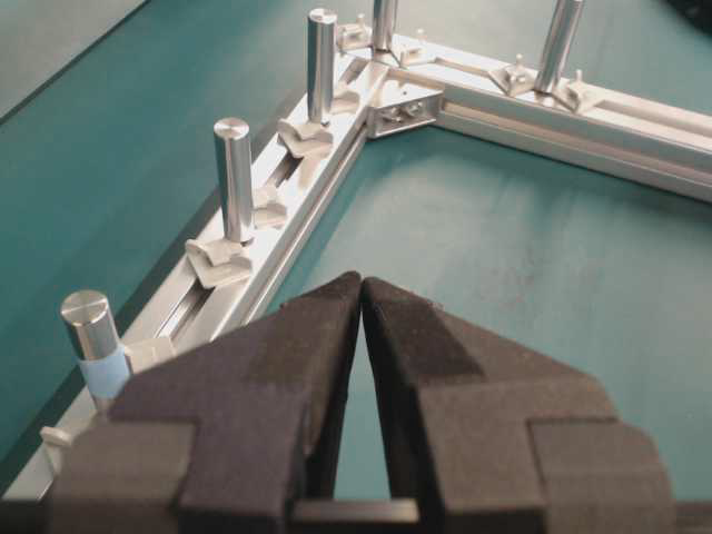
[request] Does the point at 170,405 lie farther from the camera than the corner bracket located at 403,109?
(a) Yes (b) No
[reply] b
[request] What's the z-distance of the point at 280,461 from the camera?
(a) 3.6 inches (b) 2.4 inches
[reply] b
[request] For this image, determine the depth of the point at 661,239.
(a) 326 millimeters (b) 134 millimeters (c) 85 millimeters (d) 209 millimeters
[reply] a
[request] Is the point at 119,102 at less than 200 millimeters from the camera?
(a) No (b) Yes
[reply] a
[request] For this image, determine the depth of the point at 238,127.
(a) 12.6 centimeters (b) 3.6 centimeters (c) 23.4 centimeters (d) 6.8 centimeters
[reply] c
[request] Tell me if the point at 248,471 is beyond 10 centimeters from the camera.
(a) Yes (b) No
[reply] b
